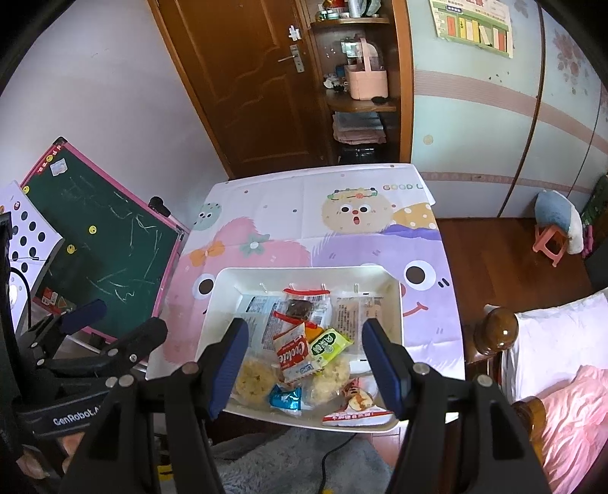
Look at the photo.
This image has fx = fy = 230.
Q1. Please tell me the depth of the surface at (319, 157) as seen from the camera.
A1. It's roughly 162.1 cm from the lens.

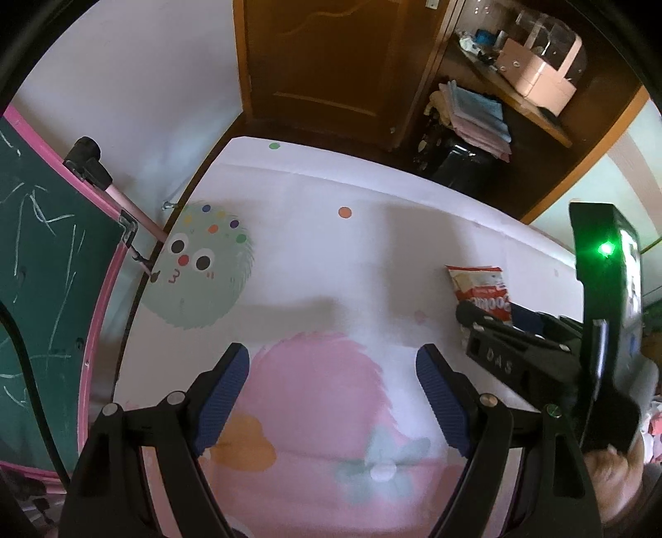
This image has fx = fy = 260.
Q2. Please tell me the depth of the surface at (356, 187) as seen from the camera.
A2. It's roughly 24.2 cm from the lens.

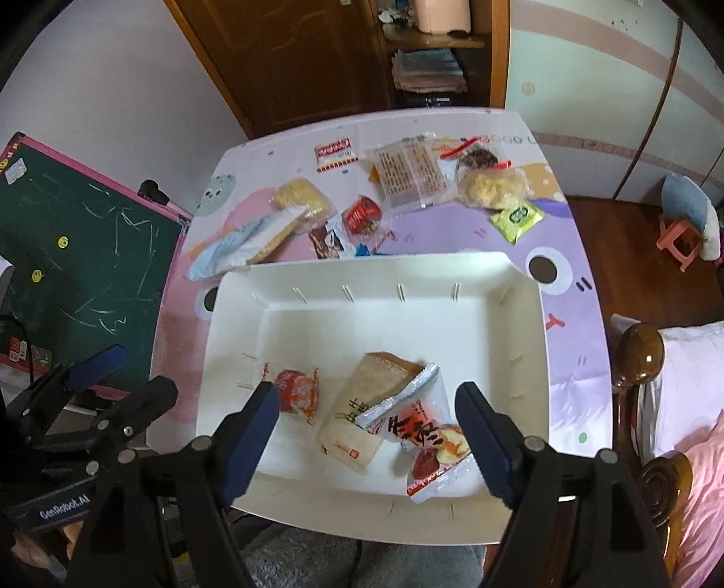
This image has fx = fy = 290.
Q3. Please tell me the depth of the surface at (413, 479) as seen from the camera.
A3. It's roughly 20.4 cm from the lens.

